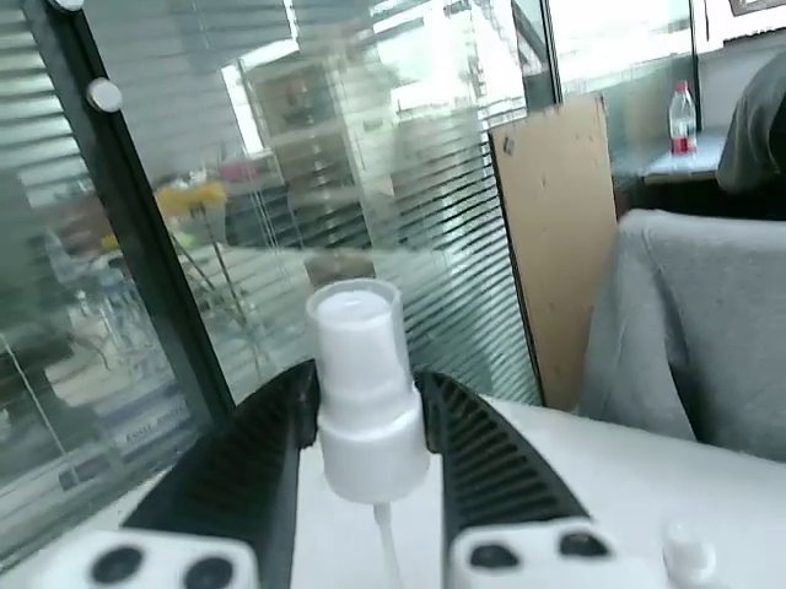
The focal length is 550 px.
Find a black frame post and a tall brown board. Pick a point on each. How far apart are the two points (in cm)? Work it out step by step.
Black frame post: at (124, 209), depth ≈ 59.8 cm
Tall brown board: at (559, 234), depth ≈ 112.2 cm
Offset in the image plane ≈ 61.5 cm
Depth offset = 112.2 - 59.8 = 52.4 cm
Distance = √(offset in the image plane² + depth offset²) = √(61.5² + 52.4²) = 80.8 cm
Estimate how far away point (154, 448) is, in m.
0.653
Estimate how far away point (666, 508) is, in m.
0.430
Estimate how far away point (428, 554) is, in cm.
45.2
